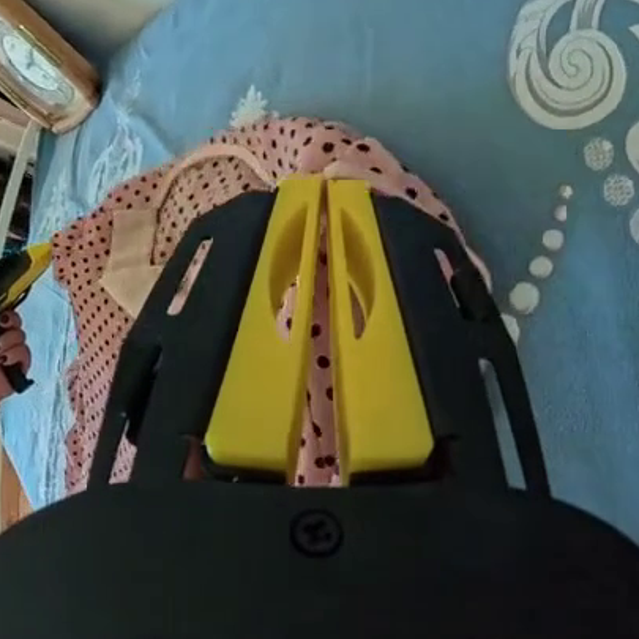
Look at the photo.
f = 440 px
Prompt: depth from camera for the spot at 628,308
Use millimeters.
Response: Approx. 168 millimetres

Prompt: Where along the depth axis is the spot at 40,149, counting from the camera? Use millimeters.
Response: Approx. 969 millimetres

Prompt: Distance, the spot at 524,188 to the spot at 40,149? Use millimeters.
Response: Approx. 1194 millimetres

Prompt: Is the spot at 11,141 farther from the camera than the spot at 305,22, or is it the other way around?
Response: The spot at 11,141

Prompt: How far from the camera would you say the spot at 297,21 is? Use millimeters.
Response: Approx. 337 millimetres

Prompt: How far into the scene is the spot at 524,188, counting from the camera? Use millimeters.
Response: Approx. 203 millimetres

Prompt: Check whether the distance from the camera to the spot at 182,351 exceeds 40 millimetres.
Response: Yes

